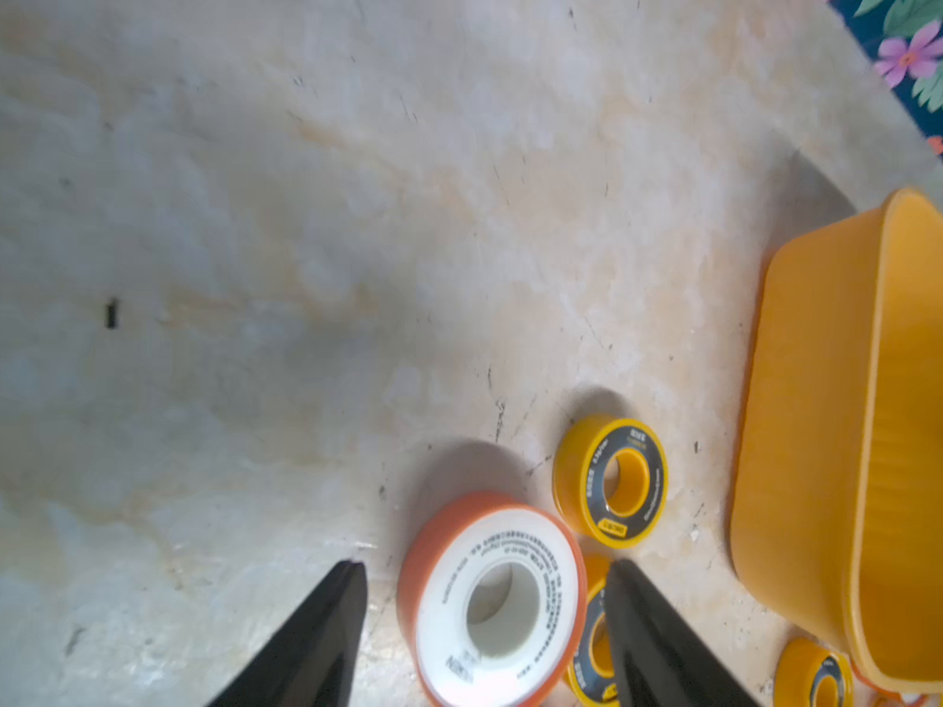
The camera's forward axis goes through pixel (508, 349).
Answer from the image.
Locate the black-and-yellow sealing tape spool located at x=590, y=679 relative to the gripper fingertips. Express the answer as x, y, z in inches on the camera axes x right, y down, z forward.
(1.7, 3.2, 2.9)
